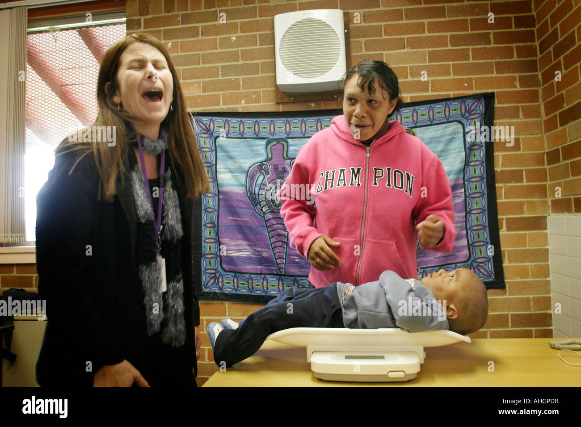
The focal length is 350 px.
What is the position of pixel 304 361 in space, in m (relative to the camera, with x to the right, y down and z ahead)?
(0.04, 0.46, 1.09)

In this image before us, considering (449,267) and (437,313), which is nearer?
(437,313)

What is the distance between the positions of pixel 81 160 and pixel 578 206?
6.48ft

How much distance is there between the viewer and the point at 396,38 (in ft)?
5.84

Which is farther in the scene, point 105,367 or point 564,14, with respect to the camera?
point 564,14

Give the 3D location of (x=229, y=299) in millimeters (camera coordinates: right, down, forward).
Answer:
(-310, 435, 1801)

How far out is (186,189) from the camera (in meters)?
1.21

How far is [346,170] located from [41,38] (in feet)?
4.51

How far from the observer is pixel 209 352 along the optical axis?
183cm

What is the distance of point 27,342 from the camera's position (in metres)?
1.32

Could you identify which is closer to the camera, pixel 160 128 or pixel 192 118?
pixel 160 128

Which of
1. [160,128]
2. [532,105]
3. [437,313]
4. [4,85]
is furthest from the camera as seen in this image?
[532,105]

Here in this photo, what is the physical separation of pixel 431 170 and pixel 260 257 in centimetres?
92

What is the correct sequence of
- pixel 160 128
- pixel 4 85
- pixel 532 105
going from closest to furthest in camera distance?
pixel 160 128, pixel 4 85, pixel 532 105

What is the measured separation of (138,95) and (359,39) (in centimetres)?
119

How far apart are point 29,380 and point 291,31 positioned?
1831 mm

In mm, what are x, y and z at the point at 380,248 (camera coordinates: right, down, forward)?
(334, 130, 1313)

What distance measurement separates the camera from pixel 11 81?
1413mm

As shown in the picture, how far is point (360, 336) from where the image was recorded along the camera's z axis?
1004mm

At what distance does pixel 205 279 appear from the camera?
1822 mm

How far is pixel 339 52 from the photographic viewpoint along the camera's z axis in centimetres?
171

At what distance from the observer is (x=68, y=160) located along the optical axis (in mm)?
996

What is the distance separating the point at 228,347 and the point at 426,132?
4.51 feet
